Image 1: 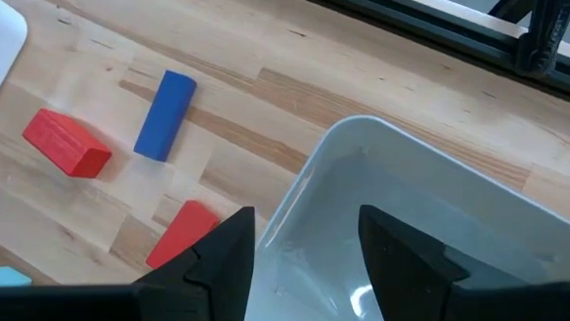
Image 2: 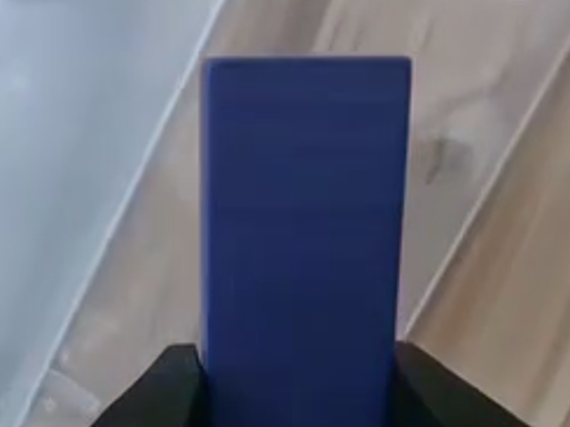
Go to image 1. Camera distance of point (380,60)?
Close to 0.267 metres.
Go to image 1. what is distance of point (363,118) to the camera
Depth: 0.175 metres.
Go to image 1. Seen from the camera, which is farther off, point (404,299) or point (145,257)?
That would be point (145,257).
